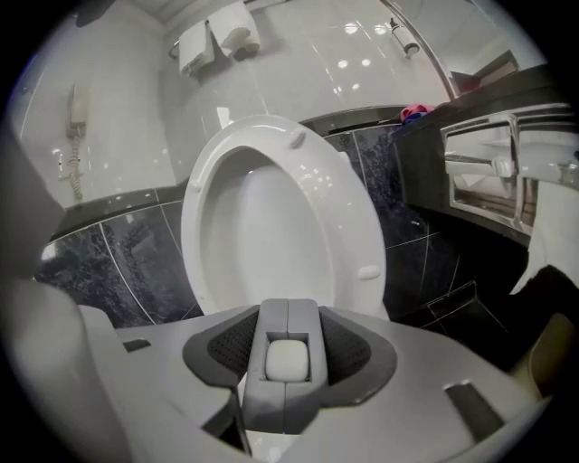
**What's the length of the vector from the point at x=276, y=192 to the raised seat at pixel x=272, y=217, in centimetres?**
4.2 centimetres

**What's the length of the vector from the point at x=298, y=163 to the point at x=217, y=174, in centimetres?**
13.6 centimetres

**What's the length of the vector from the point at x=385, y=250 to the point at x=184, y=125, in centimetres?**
90.6 centimetres

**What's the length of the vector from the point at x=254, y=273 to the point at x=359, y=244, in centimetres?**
18.6 centimetres

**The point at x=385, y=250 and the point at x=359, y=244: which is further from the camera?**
the point at x=385, y=250

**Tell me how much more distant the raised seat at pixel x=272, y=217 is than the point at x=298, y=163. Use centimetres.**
5.6 centimetres

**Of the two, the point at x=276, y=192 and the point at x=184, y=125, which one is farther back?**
the point at x=184, y=125

